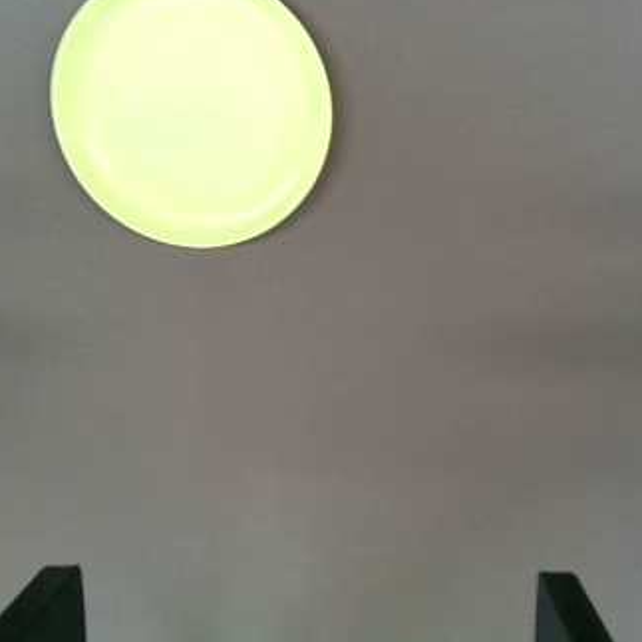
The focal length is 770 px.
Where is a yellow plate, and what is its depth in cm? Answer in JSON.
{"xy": [189, 80], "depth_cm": 51.8}
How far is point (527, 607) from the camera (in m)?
0.676
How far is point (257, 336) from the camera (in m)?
0.587
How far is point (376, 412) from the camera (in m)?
0.609
